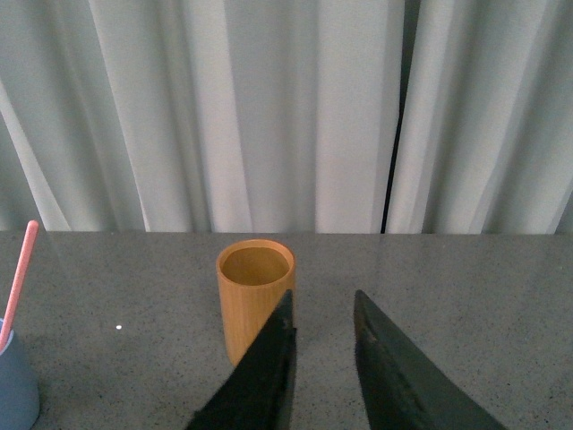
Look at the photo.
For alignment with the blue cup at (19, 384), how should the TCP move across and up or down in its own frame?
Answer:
left by 253mm and down by 222mm
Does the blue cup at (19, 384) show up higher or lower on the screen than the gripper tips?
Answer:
lower
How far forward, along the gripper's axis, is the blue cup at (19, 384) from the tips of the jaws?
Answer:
127mm
